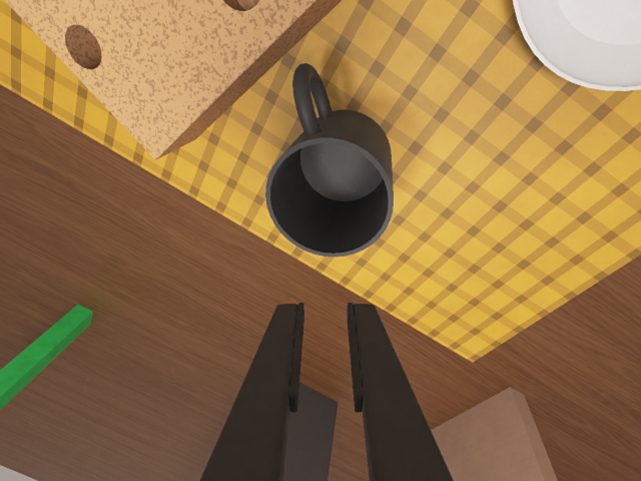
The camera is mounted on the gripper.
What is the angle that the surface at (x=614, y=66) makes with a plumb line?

66°

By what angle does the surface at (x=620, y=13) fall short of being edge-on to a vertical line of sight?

90°

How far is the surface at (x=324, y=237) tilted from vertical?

0°

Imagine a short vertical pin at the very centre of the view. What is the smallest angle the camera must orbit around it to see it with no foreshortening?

57°

